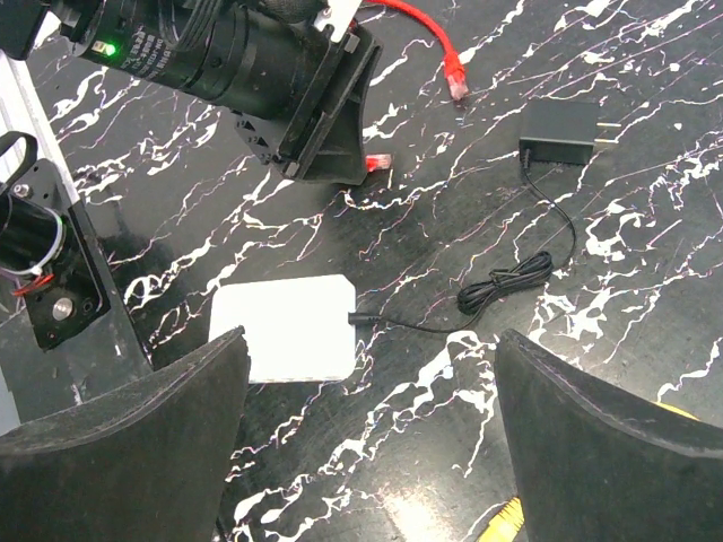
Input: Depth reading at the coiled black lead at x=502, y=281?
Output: around 31.4 centimeters
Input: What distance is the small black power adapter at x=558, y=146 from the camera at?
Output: around 32.5 centimeters
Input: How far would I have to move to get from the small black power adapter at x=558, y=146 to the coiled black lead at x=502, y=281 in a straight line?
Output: around 10.0 centimeters
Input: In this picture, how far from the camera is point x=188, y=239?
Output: around 41.8 centimeters
